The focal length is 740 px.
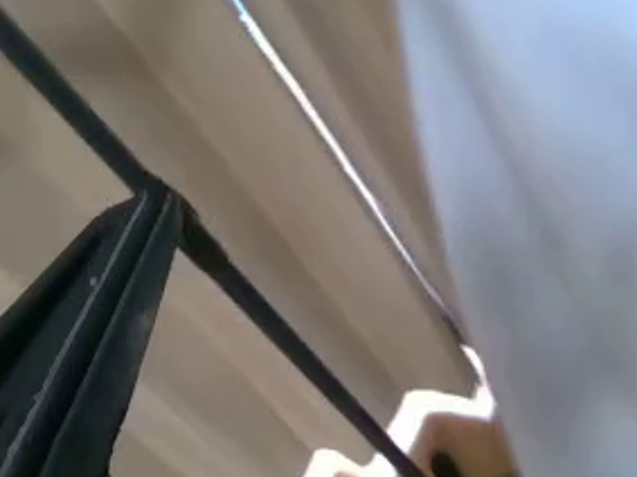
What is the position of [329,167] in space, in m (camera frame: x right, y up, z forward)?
(0.016, 0.087, 0.902)

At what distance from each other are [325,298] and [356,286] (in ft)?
0.166

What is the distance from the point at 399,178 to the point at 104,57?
1.252ft

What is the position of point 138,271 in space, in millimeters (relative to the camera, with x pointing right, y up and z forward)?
(-30, -5, 126)

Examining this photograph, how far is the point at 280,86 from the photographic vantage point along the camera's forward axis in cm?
82.5

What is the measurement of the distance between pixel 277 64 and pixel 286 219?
235 millimetres

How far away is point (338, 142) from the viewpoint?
888 mm

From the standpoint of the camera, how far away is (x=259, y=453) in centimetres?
120.8

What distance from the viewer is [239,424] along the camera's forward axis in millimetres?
1147

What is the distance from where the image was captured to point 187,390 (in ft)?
3.480

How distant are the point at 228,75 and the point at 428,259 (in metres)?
0.397

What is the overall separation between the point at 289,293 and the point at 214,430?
270 mm

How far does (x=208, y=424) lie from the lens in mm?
1117

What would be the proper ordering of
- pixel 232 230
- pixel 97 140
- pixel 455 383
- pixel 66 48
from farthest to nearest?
pixel 455 383, pixel 232 230, pixel 66 48, pixel 97 140

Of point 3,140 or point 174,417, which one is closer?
point 3,140

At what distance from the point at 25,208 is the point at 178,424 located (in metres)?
0.428

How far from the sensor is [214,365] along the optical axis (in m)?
1.059

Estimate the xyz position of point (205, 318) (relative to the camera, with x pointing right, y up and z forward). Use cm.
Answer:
(-14.6, -10.6, 98.8)

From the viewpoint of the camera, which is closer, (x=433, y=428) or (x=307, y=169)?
(x=307, y=169)

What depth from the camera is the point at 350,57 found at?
83.1 cm

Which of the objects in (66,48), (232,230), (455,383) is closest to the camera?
(66,48)

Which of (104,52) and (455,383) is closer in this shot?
(104,52)

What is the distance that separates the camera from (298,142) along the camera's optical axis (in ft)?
2.885
